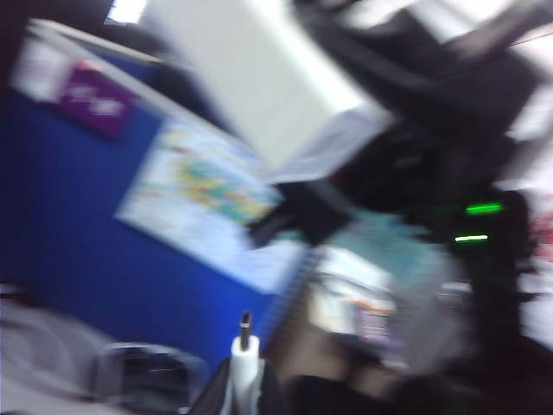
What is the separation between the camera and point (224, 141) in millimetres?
656

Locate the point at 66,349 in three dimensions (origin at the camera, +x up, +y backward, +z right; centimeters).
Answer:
(-24.4, -68.2, -37.5)

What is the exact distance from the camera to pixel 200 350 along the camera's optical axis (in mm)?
749

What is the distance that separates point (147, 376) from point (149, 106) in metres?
0.446

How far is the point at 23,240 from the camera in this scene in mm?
710

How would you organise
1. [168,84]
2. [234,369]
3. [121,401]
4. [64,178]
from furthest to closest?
[168,84], [64,178], [121,401], [234,369]

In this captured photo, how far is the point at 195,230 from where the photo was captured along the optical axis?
0.692 metres

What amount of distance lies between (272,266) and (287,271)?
0.091ft

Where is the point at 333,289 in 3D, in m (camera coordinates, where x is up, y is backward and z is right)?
(-0.346, -1.681, 0.214)

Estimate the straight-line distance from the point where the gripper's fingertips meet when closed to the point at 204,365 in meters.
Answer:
0.718

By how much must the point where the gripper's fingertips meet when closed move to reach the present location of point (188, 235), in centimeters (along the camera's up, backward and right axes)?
(-1.0, -60.0, -15.9)

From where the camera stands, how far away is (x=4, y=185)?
2.253 ft

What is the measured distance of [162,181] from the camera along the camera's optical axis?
26.49 inches

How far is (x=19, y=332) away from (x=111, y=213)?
0.247 metres

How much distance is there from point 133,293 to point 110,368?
5.31 inches

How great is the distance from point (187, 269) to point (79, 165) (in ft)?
0.834

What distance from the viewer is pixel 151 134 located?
65.6cm

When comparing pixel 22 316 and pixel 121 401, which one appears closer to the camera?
pixel 121 401

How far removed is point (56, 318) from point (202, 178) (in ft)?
1.262

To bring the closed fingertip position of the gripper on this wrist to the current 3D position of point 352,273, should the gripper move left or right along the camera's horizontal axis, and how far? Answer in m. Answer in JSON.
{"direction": "right", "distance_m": 0.304}

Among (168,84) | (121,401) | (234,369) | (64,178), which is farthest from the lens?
(168,84)

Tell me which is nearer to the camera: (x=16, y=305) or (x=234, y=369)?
(x=234, y=369)

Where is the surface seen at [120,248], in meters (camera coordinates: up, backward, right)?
(-0.072, -0.705, -0.293)

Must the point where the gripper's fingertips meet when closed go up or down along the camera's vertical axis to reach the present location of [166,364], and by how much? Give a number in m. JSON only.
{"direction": "down", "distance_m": 0.240}

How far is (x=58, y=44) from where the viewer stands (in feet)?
2.057

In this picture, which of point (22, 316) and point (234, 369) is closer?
point (234, 369)

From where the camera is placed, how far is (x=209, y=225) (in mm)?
689
